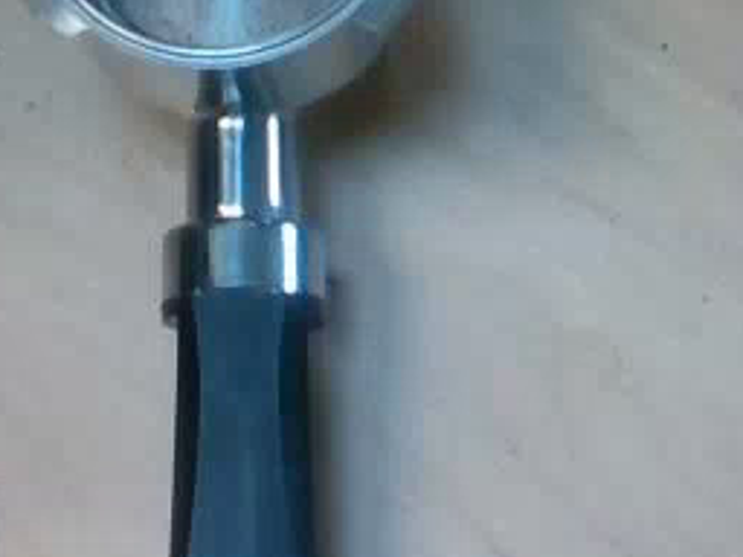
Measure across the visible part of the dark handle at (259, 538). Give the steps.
Actual size: about 2.1 cm
Edges: (172, 538), (312, 538)
Size in pixels = 312 - 172 = 140 px
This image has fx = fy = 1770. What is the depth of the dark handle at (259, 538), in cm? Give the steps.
Depth = focal length * actual size / size in pixels = 1770 * 2.1 / 140 = 26.6 cm
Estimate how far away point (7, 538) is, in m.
0.30
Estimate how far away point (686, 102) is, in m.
0.32
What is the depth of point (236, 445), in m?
0.27
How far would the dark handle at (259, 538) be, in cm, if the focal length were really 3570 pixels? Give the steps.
Depth = focal length * actual size / size in pixels = 3570 * 2.1 / 140 = 53.5 cm
